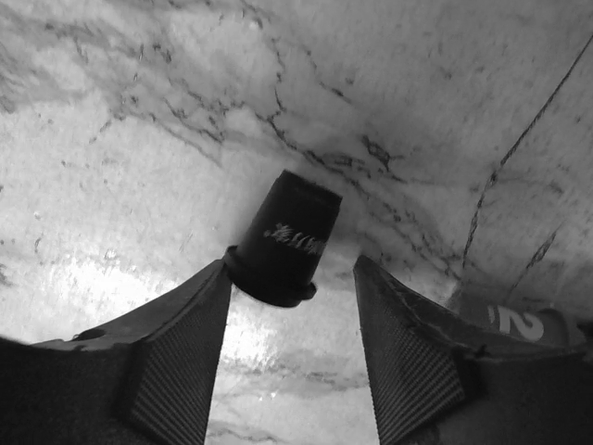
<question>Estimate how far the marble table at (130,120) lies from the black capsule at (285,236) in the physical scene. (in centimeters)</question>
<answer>7.9 centimeters</answer>
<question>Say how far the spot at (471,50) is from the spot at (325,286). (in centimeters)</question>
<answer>10.4 centimeters</answer>
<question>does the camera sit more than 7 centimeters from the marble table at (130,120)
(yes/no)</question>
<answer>Yes</answer>
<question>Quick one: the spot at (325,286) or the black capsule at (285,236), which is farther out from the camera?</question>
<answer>The spot at (325,286)</answer>
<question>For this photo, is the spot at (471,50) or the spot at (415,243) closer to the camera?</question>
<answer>The spot at (471,50)</answer>
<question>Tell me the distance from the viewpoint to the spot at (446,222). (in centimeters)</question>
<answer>14.4 centimeters</answer>
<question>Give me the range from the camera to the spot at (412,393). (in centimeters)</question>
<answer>7.8 centimeters</answer>
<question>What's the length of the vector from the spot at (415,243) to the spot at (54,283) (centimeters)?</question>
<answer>16.5 centimeters</answer>
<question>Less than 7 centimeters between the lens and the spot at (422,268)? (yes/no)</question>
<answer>No</answer>
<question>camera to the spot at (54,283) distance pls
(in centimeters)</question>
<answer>16.9 centimeters</answer>
